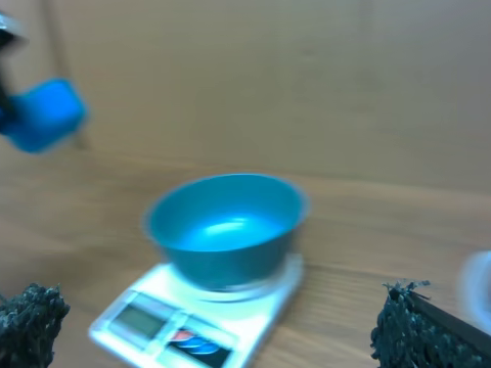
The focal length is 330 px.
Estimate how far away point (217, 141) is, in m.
0.758
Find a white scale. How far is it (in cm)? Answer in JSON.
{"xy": [172, 325], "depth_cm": 31.9}
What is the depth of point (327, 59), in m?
0.566
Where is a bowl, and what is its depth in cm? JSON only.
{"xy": [222, 223], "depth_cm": 42.8}
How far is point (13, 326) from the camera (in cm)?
7.3
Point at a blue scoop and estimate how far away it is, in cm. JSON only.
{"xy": [52, 111], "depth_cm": 32.8}
